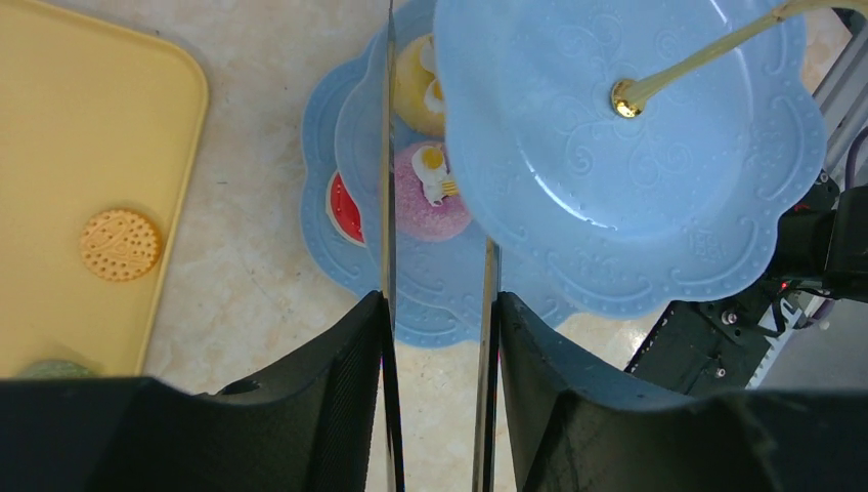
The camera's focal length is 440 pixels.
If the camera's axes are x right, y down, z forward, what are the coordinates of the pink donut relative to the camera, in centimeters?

(-1.2, -1.7, 24.1)

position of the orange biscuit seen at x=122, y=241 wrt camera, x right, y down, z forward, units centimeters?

(-21.2, -0.3, 29.1)

